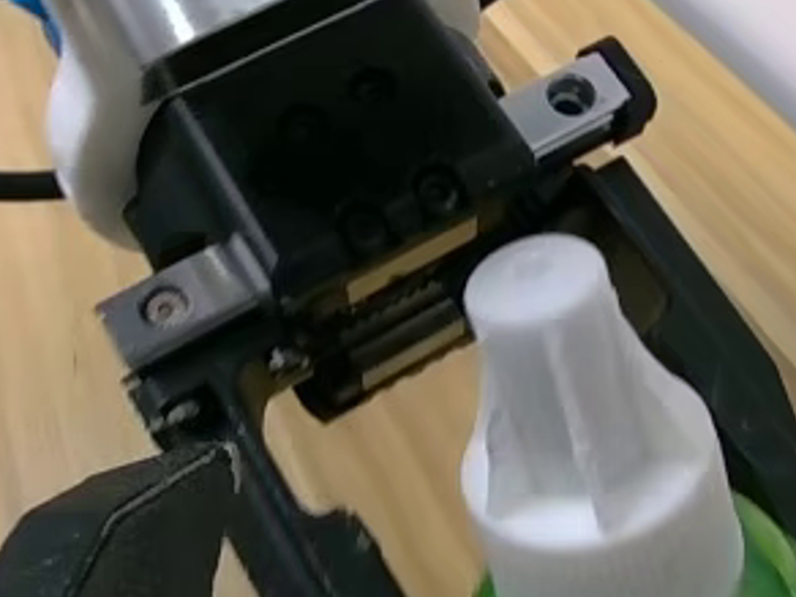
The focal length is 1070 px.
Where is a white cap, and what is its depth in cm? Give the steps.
Pixel: (598, 492)
Edge pixels: (463, 490), (707, 411)
Size in pixels = sqrt((707 - 463)^2 + (490 - 411)^2) = 256 px
Physical size ≈ 2.8 cm
Distance from the camera = focal length * physical size / size in pixels = 1070 * 2.8 / 256 = 11.7 cm
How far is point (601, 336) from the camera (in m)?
0.104
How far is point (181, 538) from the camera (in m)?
0.089
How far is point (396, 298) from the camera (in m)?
0.148
